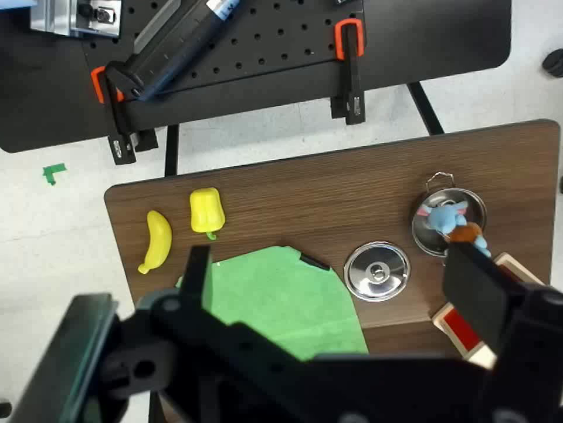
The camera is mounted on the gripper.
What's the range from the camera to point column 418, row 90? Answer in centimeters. 112.8 cm
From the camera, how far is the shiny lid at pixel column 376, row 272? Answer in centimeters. 63.5 cm
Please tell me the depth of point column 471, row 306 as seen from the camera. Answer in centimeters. 14.6 cm
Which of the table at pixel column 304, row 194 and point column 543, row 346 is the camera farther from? the table at pixel column 304, row 194
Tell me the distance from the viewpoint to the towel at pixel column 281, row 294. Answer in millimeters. 641 mm
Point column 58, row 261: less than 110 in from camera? yes
